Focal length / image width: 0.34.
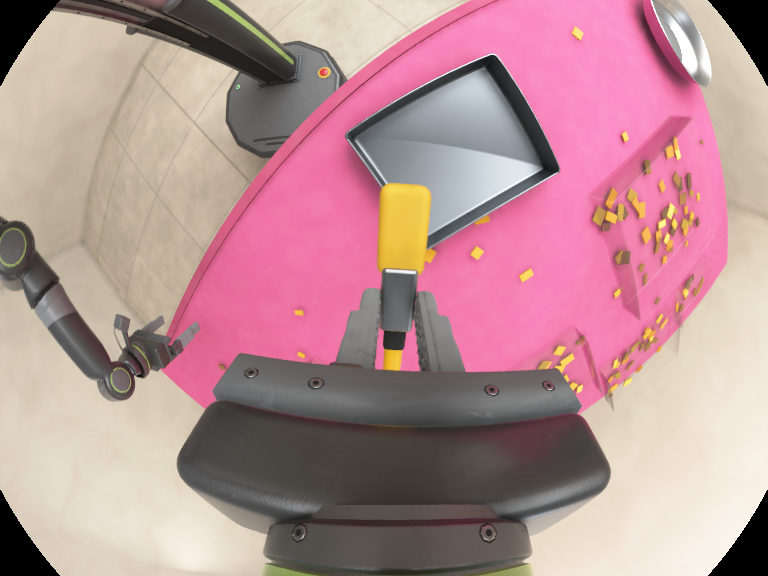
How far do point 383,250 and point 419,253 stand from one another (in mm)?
21

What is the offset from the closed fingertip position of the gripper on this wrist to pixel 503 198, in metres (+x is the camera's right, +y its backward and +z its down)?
(0.203, -0.248, -0.168)

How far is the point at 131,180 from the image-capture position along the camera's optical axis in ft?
3.624

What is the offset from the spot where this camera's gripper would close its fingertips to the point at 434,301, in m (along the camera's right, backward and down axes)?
(0.020, 0.017, -0.002)

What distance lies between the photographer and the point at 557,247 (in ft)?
1.567

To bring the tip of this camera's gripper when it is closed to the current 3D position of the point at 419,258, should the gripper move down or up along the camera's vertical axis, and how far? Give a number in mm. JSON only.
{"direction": "up", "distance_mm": 27}

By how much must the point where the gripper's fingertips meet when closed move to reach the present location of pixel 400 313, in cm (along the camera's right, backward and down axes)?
(0.2, 0.0, 0.6)

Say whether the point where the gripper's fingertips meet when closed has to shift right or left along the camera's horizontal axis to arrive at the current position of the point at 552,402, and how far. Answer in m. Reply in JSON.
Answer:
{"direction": "right", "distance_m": 0.041}

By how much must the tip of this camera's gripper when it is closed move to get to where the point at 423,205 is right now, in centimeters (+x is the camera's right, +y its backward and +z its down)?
(1.3, 2.7, -5.5)

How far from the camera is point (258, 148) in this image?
846 mm

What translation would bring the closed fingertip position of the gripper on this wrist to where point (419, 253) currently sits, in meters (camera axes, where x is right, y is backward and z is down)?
(0.012, 0.015, -0.030)

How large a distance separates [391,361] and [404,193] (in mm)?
122

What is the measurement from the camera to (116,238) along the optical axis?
1.298 m

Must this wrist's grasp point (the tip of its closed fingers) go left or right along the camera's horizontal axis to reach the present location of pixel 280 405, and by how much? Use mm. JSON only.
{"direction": "left", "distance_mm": 35}

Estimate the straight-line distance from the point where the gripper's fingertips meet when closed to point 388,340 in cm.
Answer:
3.3

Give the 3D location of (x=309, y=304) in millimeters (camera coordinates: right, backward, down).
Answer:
(-167, -568, 37)

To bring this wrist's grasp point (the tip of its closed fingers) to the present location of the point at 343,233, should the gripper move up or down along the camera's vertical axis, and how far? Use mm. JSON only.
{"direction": "up", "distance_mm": 115}

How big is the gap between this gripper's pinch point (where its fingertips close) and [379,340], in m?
0.453

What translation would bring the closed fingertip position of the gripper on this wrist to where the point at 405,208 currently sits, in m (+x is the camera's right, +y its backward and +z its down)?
(0.003, 0.026, -0.053)
